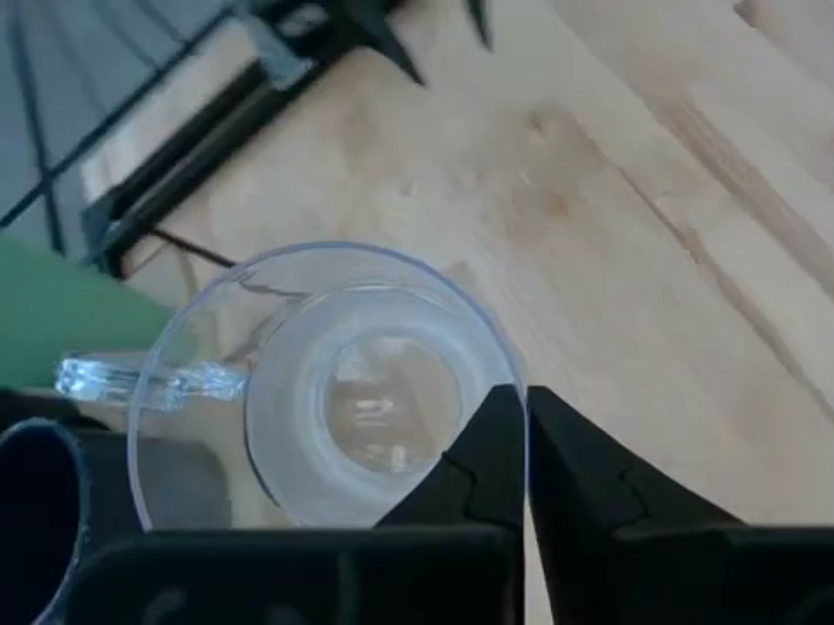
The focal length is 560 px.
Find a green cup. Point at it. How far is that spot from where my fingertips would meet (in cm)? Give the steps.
Where the fingertips would meet: pixel (523, 416), depth ≈ 11.0 cm
Green cup: pixel (13, 309), depth ≈ 26.6 cm
Forward = object depth − fingertip depth = 26.6 − 11.0 = 15.6 cm
Right of the fingertips ≈ -22.9 cm
Down from the fingertips ≈ -2.3 cm
Straight-line distance = √(forward² + right² + down²) = √(15.6² + (-22.9)² + (-2.3)²) = 27.8 cm
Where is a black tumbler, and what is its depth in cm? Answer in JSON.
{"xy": [47, 509], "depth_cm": 30.3}
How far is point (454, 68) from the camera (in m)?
0.528
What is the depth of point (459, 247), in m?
0.475
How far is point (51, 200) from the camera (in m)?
2.315
